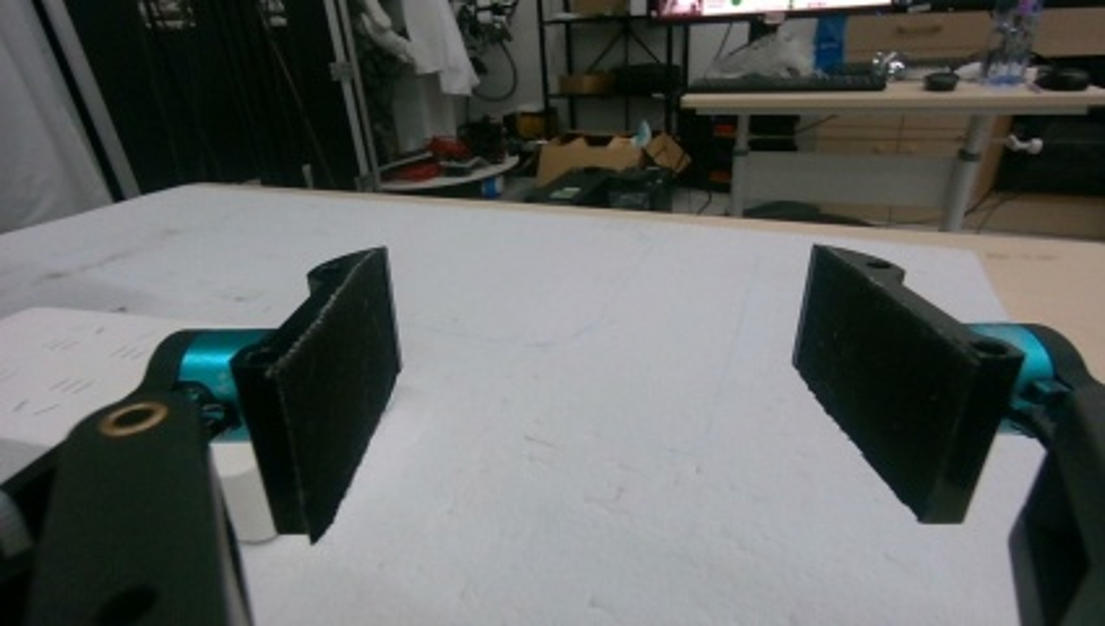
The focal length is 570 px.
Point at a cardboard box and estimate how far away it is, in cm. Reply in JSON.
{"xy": [574, 149], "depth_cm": 251.6}
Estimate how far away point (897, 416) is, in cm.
8.4
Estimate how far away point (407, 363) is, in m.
0.28
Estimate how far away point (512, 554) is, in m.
0.17
